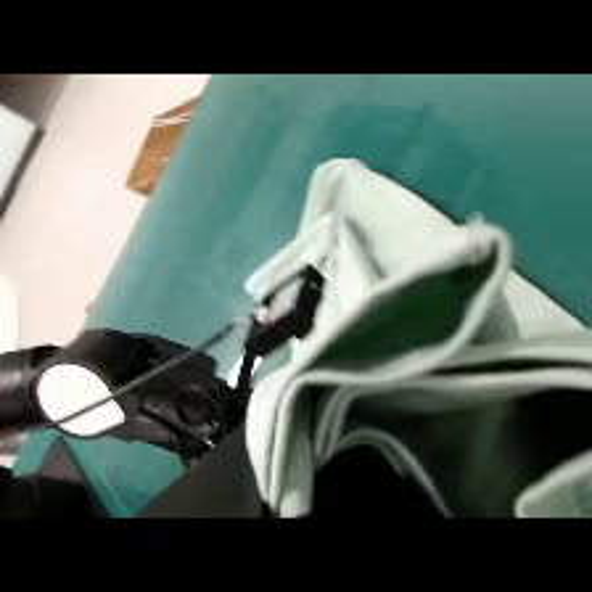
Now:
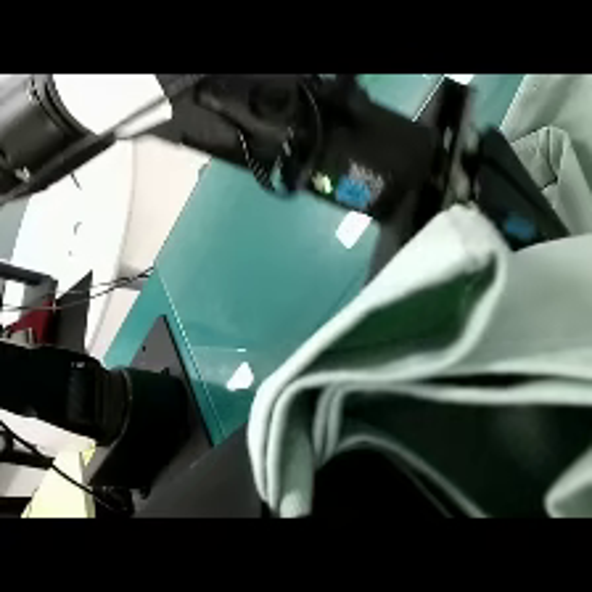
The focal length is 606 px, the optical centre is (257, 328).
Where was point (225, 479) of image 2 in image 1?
on the gripper
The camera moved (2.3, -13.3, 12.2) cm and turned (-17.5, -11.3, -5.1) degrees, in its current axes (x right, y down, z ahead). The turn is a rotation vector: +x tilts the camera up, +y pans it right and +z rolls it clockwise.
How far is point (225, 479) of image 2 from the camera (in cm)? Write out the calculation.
Match in image 1: it moves with the camera, so can't triangulate
Depth ~ 11.6 cm
